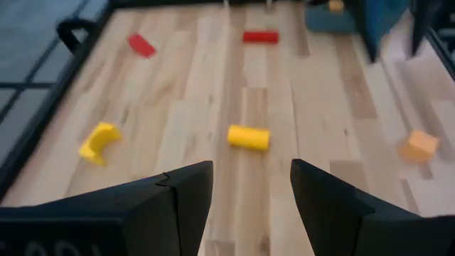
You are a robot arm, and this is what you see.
gripper-frame in-plane TCP move to the red bar at [253, 36] (cm; count left and down as positive): [-4, -8]
the yellow block at [106, 134] horizontal offset from tool tip (cm; positive means left): +21
axial distance tip to the yellow cylinder at [245, 137] (cm): 23
forward TCP travel left to the yellow block at [106, 134] (cm): 26
